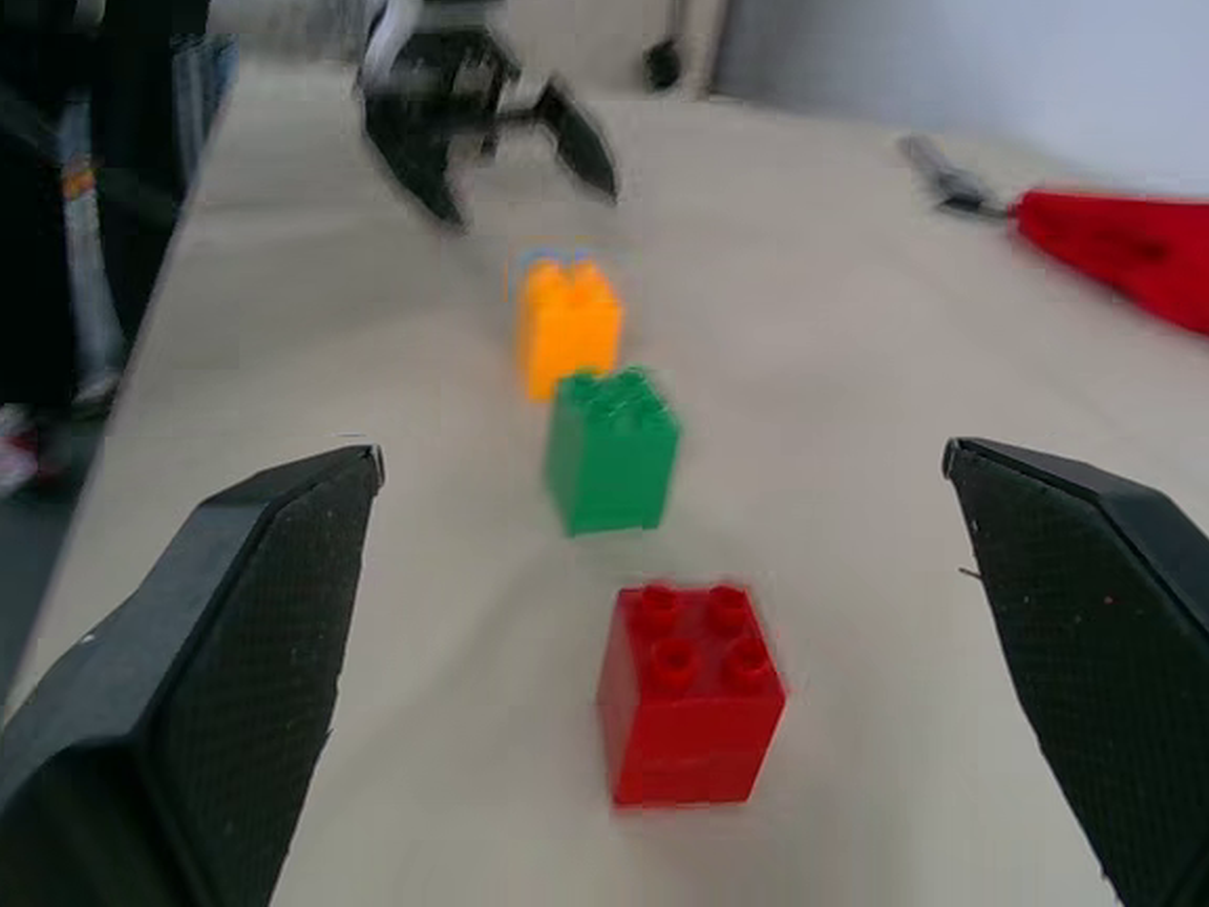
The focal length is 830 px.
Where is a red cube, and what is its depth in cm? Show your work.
Pixel: (691, 695)
Edge pixels: (690, 591), (690, 803)
Size in the image = 803 - 591 = 212 px
Actual size: about 4.6 cm
Depth = focal length * actual size / size in the image = 830 * 4.6 / 212 = 18.0 cm
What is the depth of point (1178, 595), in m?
0.065
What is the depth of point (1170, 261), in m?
0.496
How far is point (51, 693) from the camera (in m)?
0.056
